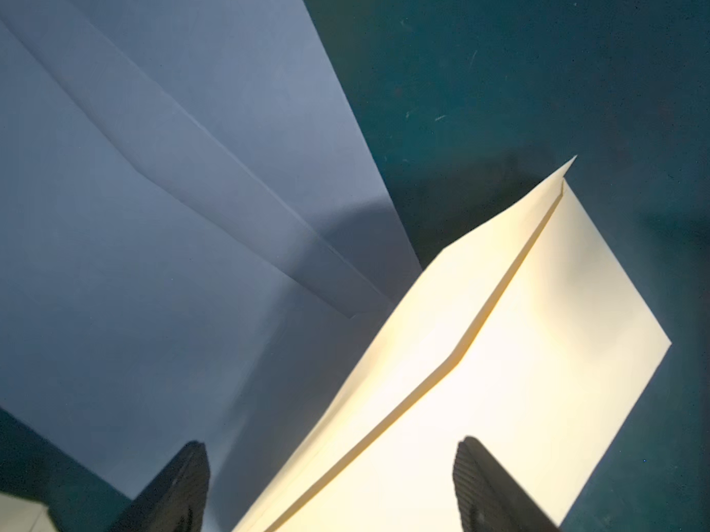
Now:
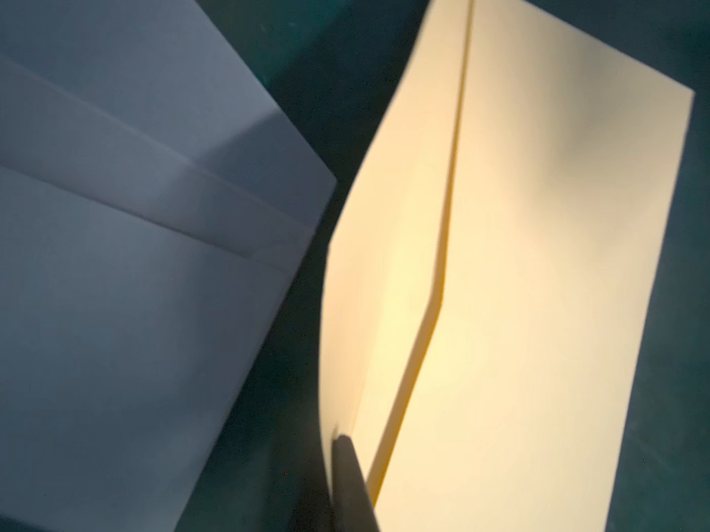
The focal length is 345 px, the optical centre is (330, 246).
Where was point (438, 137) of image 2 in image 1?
[495, 258]
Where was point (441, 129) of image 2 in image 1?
[498, 252]
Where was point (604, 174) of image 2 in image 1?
[604, 312]
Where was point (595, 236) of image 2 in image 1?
[595, 359]
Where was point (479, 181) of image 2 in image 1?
[519, 298]
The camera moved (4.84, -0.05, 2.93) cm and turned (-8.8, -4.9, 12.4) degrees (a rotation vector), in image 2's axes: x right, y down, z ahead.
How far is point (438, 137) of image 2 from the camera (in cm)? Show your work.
Match in image 1: (495, 258)
Lens distortion: small
Without the rotation = (495, 258) rotated by (8.8, 4.9, -12.4) degrees = (528, 163)
Shift in x = 528 - 438 = 90 px
Pixels from centre = 528 - 330 = 198 px
Depth = (focal length * move right - pixels from centre * move ahead) / shift = (345 * 4.84 - 198 * 2.93) / 90 = (1669.8 - 580.14) / 90 = 1089.66 / 90 = 12.1 cm
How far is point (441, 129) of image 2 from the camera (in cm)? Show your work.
Match in image 1: (498, 252)
Lens distortion: small
Without the rotation = (498, 252) rotated by (8.8, 4.9, -12.4) degrees = (531, 156)
Shift in x = 531 - 441 = 90 px
Pixels from centre = 531 - 330 = 201 px
Depth = (focal length * move right - pixels from centre * move ahead) / shift = (345 * 4.84 - 201 * 2.93) / 90 = (1669.8 - 588.93) / 90 = 1080.87 / 90 = 12.0 cm
